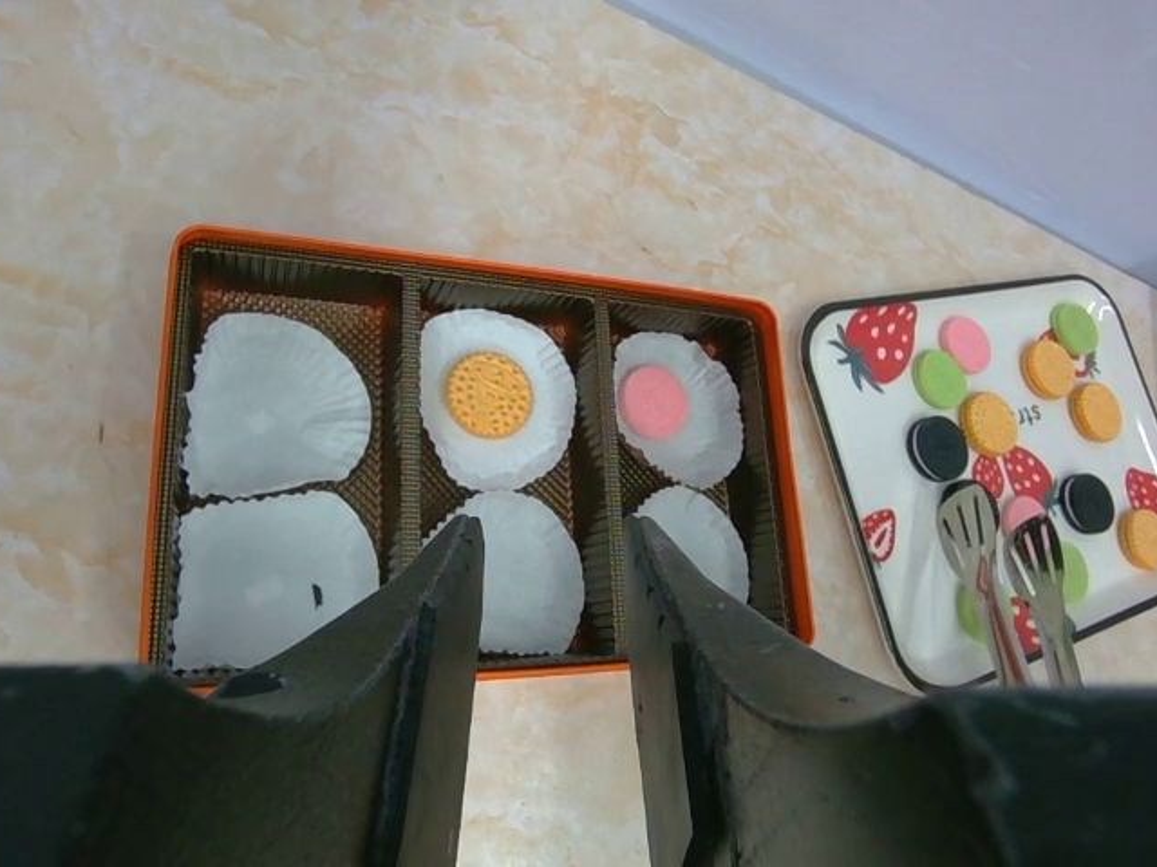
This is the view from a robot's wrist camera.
For the pink cookie at [655, 400] to reach the location of the orange cookie at [490, 391], what distances along the camera's left/right, up/down and forward/back are needed? Answer in inches. -> 3.7 to the left, then 0.1 up, then 1.7 back
Looking at this image, is the orange cookie at [490, 391] too wide for a gripper whose fingers open to 5 inches? -> No
